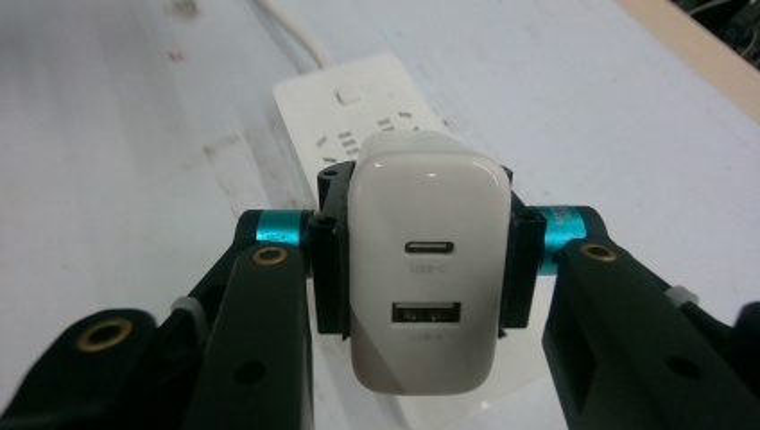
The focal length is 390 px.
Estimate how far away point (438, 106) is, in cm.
28.1
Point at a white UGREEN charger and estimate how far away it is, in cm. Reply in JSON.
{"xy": [429, 190], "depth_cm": 8.2}
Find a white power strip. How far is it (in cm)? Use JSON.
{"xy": [357, 99], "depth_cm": 24.1}
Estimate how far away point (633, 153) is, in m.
0.269
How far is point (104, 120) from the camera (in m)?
0.265
